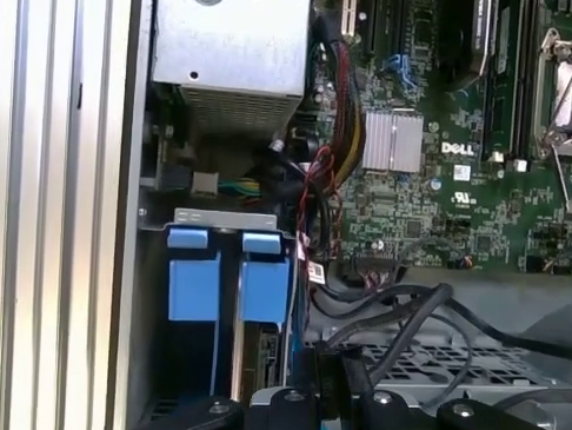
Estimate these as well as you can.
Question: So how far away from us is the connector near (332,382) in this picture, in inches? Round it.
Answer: It's 5 in away.

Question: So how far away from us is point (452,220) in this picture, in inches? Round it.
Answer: It's 14 in away.

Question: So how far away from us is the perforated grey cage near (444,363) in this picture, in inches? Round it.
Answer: It's 13 in away.

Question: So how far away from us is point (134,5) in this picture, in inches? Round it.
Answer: It's 7 in away.

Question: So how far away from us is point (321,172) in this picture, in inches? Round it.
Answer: It's 11 in away.

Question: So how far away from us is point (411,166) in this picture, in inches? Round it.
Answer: It's 14 in away.

